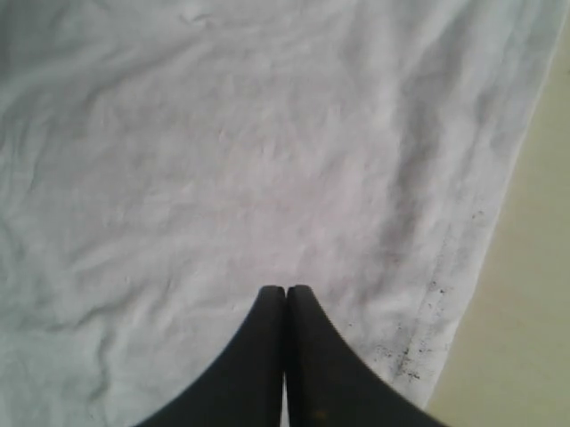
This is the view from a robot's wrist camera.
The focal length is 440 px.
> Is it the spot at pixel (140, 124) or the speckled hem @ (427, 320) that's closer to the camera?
speckled hem @ (427, 320)
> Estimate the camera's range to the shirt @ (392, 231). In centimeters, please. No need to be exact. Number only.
23
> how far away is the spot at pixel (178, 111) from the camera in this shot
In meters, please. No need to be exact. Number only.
0.27
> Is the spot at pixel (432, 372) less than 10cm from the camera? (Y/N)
N
